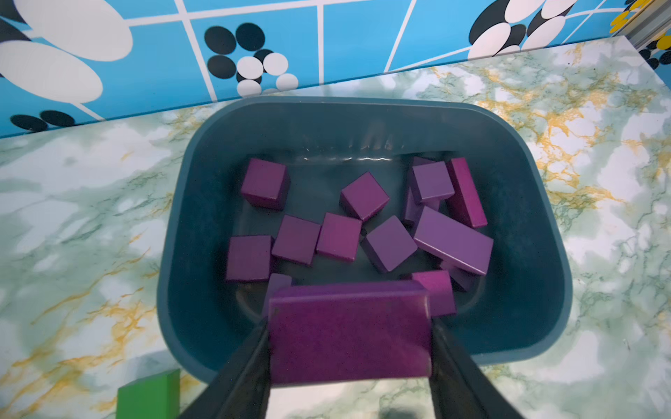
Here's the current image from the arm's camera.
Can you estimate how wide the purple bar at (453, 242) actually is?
~3.0 cm
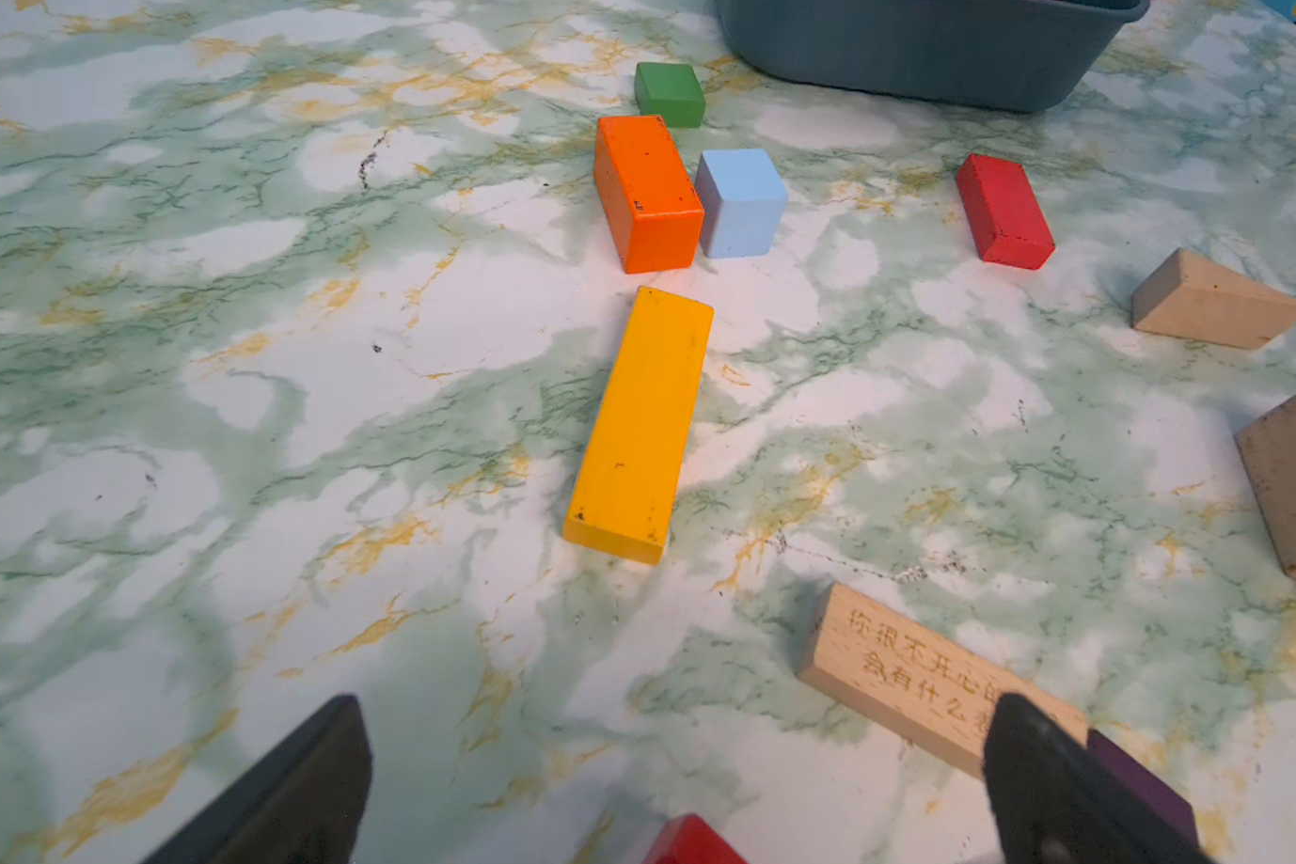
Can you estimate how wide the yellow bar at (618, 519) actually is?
~2.9 cm
